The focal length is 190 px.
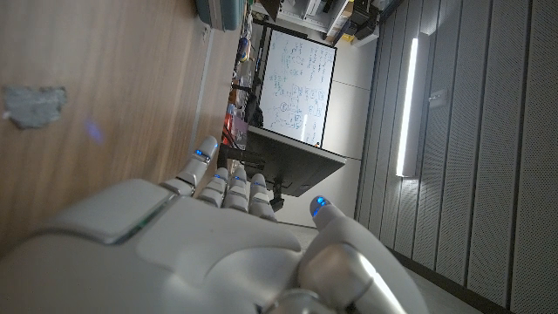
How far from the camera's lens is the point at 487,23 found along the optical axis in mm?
1325

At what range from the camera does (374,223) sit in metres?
2.093

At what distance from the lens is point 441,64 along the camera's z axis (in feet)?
5.293

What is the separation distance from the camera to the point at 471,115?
1337 mm

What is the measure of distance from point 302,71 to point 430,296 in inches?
81.49

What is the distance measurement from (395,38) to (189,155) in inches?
110.02

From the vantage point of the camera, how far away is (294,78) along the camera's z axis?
2.146 m

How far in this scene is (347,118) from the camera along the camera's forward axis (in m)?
2.479

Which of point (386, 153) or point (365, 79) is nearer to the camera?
point (386, 153)

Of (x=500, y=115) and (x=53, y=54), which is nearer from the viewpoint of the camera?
(x=53, y=54)

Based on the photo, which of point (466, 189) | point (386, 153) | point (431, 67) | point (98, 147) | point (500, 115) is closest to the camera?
point (98, 147)

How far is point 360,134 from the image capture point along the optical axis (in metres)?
2.497

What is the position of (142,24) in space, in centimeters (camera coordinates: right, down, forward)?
(-9.3, -8.9, 13.6)

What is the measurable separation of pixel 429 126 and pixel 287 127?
1.271 meters

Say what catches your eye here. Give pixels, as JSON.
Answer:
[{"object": "teal sponge-like block", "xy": [221, 10]}]

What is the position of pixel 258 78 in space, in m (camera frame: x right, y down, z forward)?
(-0.179, -0.827, 2.064)

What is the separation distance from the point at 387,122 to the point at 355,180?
2.411 feet

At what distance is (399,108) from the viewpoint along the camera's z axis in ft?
6.615
